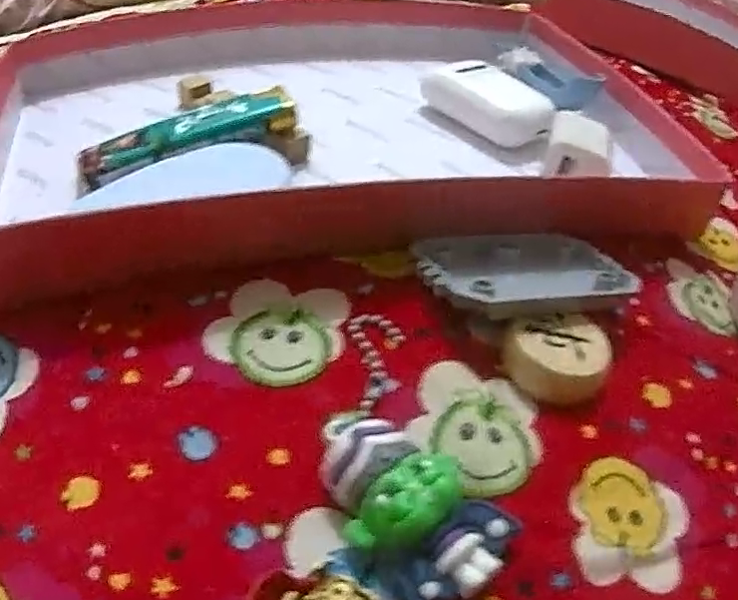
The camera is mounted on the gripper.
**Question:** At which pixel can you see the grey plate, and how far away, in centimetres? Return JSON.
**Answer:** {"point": [525, 273], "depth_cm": 18.0}

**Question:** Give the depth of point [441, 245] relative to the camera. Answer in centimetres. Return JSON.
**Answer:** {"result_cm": 18.8}

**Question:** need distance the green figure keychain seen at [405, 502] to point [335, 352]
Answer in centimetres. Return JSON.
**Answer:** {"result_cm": 5.5}

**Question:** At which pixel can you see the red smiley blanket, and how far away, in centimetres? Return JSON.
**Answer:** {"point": [21, 477], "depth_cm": 12.5}

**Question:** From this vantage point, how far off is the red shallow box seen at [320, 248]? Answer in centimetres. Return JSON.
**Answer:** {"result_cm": 18.3}

